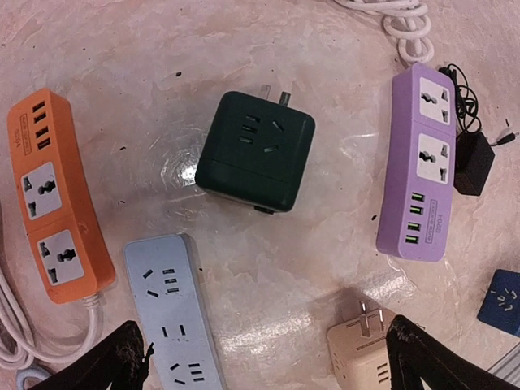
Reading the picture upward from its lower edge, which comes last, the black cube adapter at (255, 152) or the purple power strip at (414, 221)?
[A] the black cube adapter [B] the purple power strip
A
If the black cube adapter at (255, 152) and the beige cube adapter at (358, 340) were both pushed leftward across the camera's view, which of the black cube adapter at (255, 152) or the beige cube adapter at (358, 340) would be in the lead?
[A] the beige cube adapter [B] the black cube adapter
B
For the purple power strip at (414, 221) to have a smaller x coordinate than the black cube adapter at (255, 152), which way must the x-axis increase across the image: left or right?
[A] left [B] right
A
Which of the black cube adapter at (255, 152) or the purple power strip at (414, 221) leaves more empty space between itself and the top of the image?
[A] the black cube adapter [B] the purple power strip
B
